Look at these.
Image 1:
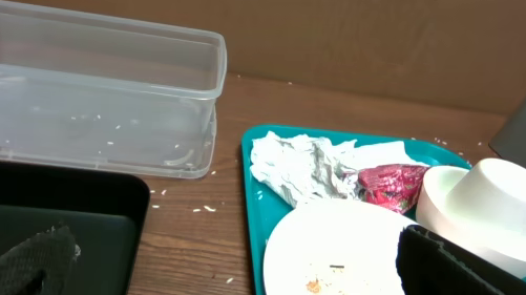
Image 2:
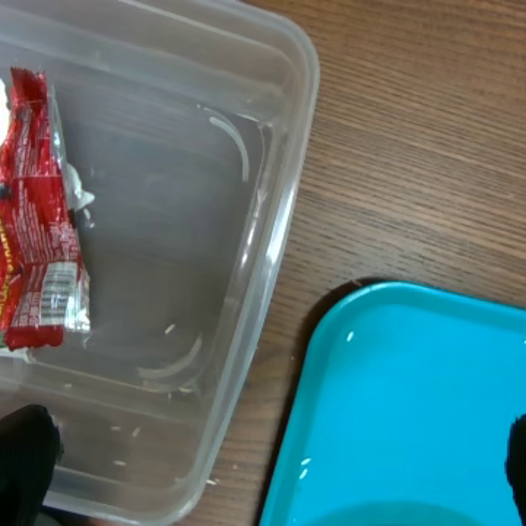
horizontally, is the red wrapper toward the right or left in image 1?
right
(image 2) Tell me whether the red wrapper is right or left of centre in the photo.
left
